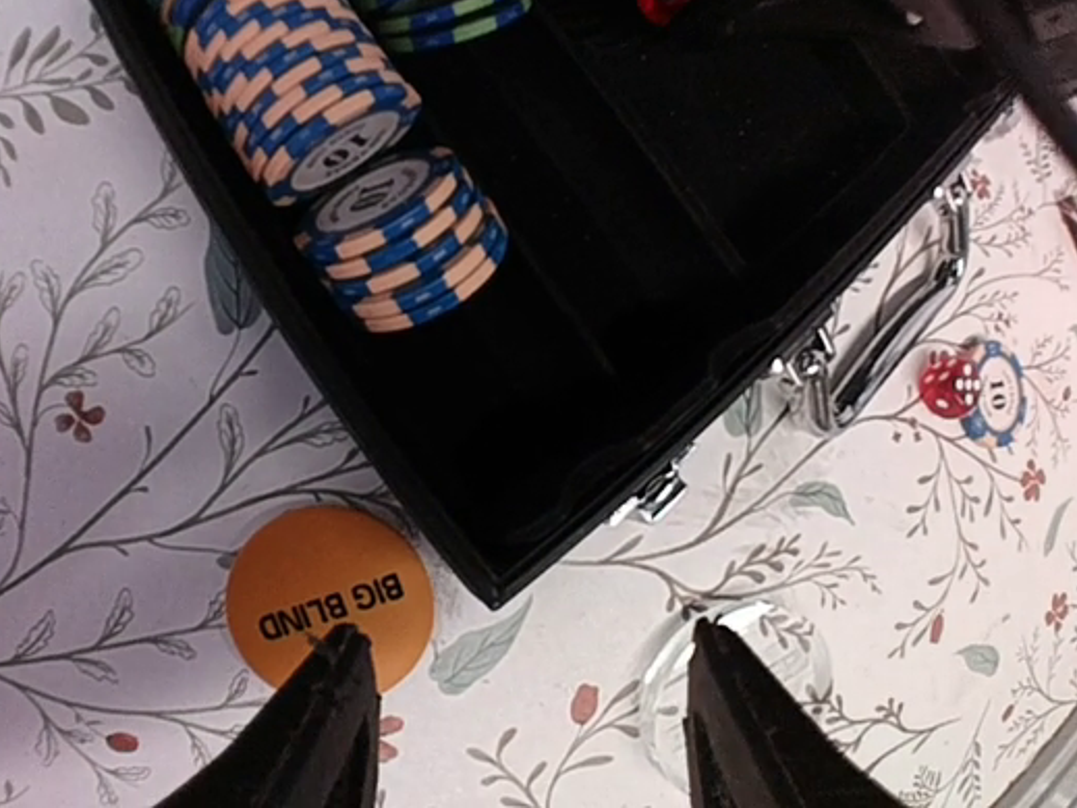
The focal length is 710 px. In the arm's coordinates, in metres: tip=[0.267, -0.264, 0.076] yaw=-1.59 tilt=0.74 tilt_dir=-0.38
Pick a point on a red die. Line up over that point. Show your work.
Red die: pixel (949, 381)
Going straight down, the gripper lands at: (469, 605)
Error right in the picture ≈ 0.163 m
Error up in the picture ≈ 0.050 m
Picture right, in the arm's axes = (cos(yaw), sin(yaw)) = (cos(-1.59), sin(-1.59)) = (-0.019, -1.000)
Picture up, in the arm's axes = (-sin(yaw), cos(yaw)) = (1.000, -0.019)
Move = error right × picture right + error up × picture up = 0.163 × (-0.019, -1.000) + 0.050 × (1.000, -0.019) = (0.047, -0.164) m
New position = tip + move = (0.267, -0.264) + (0.047, -0.164) = (0.314, -0.428) m
Length of the move = √(0.047² + (-0.164)²) = 0.171 m
Lined up before moving (within 0.02 m)? 0.171 ≥ 0.02, so no
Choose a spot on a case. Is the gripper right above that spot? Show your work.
Case: pixel (654, 258)
Going straight down, the gripper lands at: (469, 605)
Error right in the picture ≈ 0.048 m
Error up in the picture ≈ 0.079 m
Picture right, in the arm's axes = (cos(yaw), sin(yaw)) = (cos(-1.59), sin(-1.59)) = (-0.019, -1.000)
Picture up, in the arm's axes = (-sin(yaw), cos(yaw)) = (1.000, -0.019)
Move = error right × picture right + error up × picture up = 0.048 × (-0.019, -1.000) + 0.079 × (1.000, -0.019) = (0.078, -0.050) m
New position = tip + move = (0.267, -0.264) + (0.078, -0.050) = (0.345, -0.314) m
Length of the move = √(0.078² + (-0.050)²) = 0.093 m
Lined up (within 0.02 m)? 0.093 ≥ 0.02, so no
